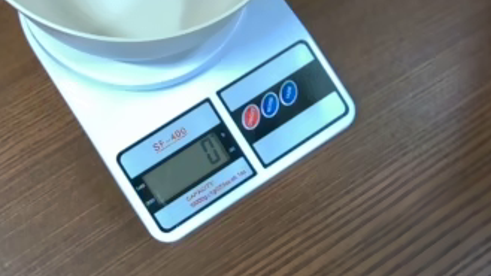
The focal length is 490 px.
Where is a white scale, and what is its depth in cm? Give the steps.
Pixel: (200, 121)
Endpoints: (89, 136), (290, 10)
Size in the image = sqrt((290 - 89)**2 + (136 - 10)**2) = 237 px
True size ~ 15.0 cm
Depth = focal length * true size / size in the image = 490 * 15.0 / 237 = 31.0 cm
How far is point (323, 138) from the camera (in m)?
0.301
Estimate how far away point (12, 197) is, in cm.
30.3
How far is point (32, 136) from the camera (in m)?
0.310
